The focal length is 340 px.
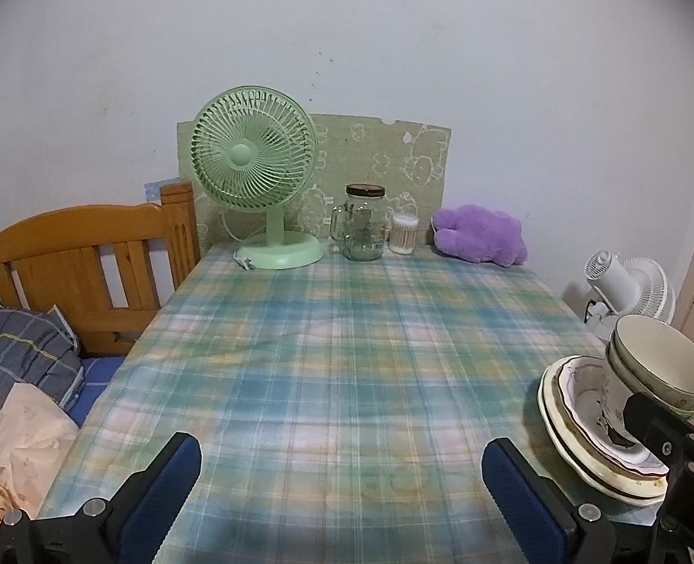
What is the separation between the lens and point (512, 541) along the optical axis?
0.586 ft

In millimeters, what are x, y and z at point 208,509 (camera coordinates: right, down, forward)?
(-105, 167, 196)

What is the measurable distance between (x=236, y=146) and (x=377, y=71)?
0.365 m

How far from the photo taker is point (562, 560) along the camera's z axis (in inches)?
1.70

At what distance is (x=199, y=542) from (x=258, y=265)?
48.8 centimetres

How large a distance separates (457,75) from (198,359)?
73.4 cm

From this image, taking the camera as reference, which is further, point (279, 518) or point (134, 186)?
point (134, 186)

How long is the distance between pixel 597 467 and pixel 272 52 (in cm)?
83.0

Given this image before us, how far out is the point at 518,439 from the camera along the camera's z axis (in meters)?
0.276

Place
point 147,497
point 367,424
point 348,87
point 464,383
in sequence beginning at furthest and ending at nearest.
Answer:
point 348,87 > point 464,383 > point 367,424 > point 147,497

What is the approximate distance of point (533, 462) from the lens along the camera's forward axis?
249 millimetres

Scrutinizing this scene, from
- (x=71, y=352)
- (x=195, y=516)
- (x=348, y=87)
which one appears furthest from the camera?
(x=71, y=352)

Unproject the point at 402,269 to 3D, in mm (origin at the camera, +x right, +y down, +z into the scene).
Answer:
(105, -24, 632)

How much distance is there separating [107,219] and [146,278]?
188 mm

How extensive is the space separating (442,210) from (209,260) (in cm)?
50.2

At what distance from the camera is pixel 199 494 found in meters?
0.206

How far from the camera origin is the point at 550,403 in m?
0.266

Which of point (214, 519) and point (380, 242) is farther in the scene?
point (380, 242)

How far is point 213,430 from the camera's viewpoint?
0.268 metres

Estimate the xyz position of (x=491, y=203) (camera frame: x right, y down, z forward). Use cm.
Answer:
(34.4, -19.9, 75.1)

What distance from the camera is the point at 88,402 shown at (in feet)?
2.010

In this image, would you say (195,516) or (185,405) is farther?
(185,405)

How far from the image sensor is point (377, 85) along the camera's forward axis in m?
0.631
